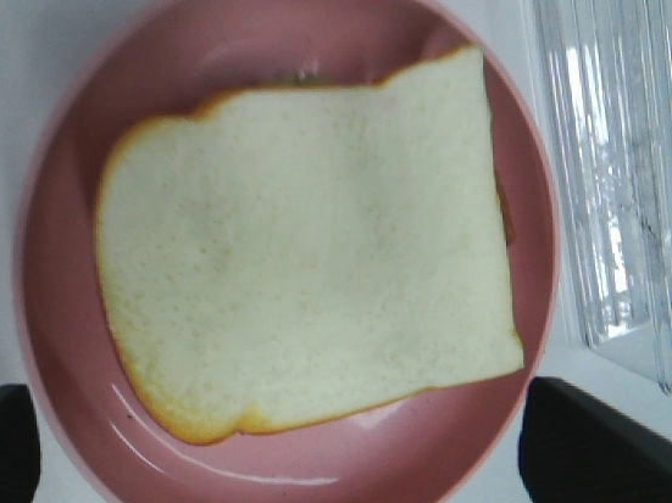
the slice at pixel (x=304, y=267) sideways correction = right 1.0 cm
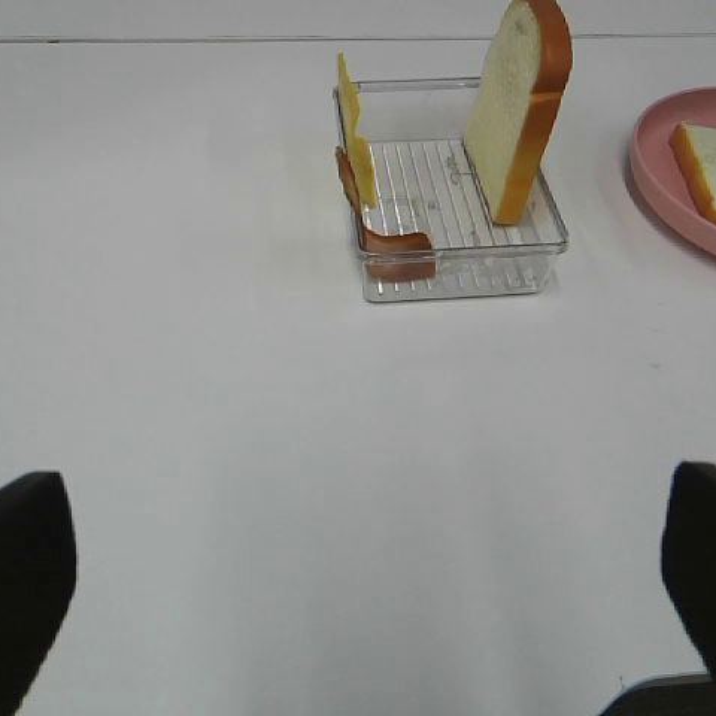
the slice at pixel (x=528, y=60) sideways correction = right 10.6 cm
